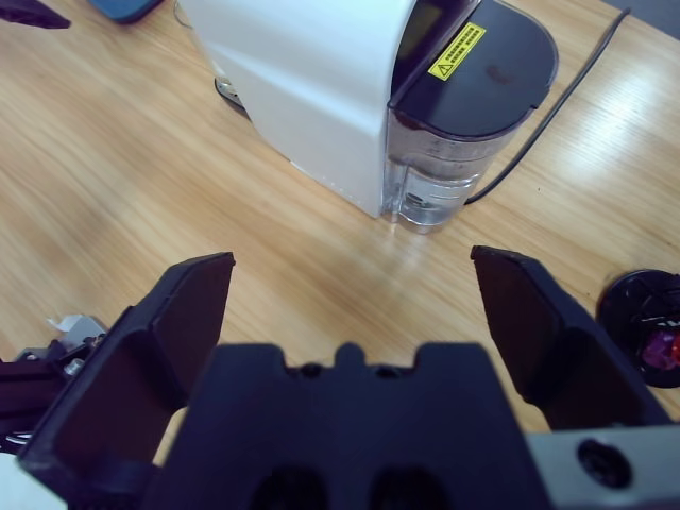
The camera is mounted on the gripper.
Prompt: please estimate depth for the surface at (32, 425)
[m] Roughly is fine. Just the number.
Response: 0.26

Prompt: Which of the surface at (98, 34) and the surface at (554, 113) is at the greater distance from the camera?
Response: surface at (98, 34)

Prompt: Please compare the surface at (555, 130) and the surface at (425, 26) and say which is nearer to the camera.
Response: surface at (425, 26)

